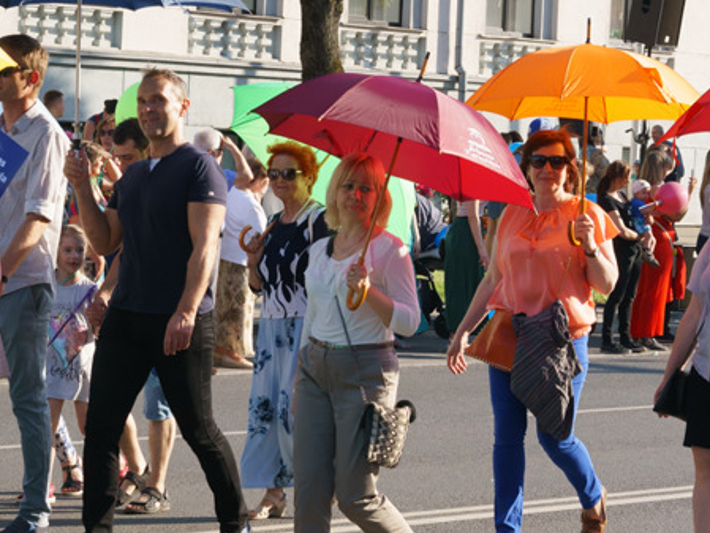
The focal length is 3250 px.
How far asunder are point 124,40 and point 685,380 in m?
35.9

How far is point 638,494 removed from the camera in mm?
17937

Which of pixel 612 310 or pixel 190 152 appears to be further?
pixel 612 310

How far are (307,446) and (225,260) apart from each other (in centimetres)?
1484

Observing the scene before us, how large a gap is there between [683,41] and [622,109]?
46.0m

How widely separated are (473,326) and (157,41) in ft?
115

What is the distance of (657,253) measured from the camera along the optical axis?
33149 mm

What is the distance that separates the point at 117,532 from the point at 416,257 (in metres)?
16.4

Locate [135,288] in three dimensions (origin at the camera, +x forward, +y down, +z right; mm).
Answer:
(13681, 93, -925)

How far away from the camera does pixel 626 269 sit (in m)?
31.9

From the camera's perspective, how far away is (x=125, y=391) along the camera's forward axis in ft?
44.9

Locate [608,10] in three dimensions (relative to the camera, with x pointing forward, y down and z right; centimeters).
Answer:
(6193, -487, 481)

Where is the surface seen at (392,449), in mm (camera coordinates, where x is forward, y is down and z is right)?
(12144, 685, 142)

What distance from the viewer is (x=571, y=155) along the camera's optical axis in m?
14.9

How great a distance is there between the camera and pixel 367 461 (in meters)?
12.1

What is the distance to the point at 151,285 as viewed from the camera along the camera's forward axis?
44.7ft

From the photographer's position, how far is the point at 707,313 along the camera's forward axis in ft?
43.9

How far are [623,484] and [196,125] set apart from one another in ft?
105

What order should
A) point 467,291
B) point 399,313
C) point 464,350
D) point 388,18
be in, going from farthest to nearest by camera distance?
point 388,18
point 467,291
point 464,350
point 399,313

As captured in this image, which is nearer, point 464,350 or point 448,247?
point 464,350

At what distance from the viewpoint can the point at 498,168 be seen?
12.6 meters

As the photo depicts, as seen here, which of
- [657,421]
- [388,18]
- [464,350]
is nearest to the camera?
[464,350]

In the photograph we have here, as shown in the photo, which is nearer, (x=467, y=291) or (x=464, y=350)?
(x=464, y=350)
